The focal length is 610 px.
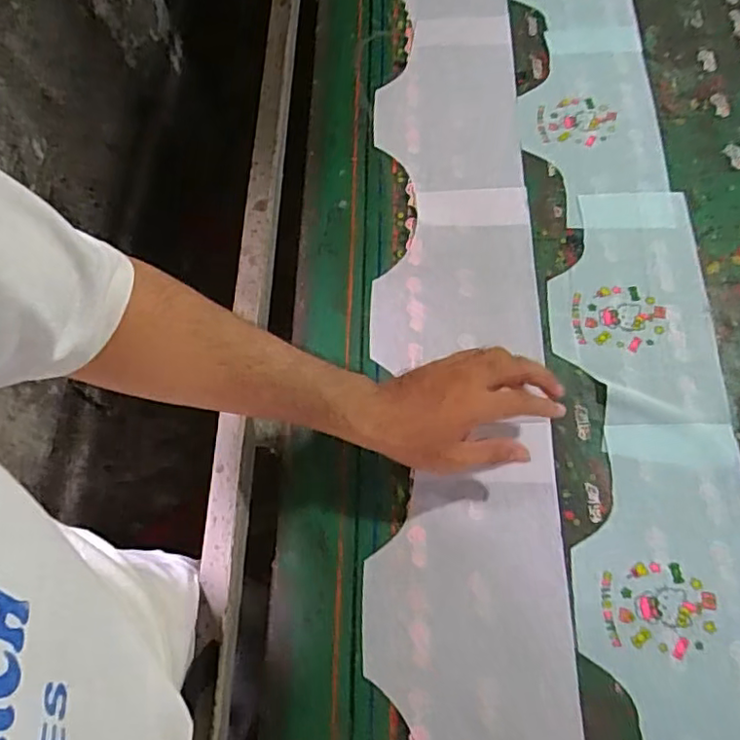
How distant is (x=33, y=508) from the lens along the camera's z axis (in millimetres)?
286

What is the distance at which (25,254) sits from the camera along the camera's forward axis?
31.3 cm

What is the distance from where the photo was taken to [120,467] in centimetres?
148.2

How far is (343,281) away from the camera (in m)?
0.640

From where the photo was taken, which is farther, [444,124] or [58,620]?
[444,124]

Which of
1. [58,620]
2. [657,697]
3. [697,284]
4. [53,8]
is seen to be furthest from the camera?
[53,8]

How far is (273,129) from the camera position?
0.749 metres

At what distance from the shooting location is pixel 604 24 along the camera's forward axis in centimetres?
78.0

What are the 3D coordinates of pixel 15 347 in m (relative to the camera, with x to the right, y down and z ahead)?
(-0.189, -0.012, 0.324)

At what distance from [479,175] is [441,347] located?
219 mm

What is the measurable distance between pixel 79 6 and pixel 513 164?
1.078 m

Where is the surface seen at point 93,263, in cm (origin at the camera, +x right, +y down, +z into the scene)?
(-16.3, -6.3, 35.9)

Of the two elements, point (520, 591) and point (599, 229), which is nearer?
point (520, 591)

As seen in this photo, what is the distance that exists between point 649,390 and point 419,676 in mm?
331

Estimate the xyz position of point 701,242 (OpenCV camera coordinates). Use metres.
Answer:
(0.353, -0.135, 0.648)

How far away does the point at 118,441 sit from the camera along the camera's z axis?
1506 millimetres

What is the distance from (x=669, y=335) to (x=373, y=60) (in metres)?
0.508

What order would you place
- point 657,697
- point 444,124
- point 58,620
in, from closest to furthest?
point 58,620 → point 657,697 → point 444,124

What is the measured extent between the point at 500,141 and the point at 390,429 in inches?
15.76

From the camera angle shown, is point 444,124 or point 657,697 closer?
point 657,697

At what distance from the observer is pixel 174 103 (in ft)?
4.926

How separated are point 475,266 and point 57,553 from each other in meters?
0.477

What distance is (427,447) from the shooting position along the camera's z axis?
48.4cm
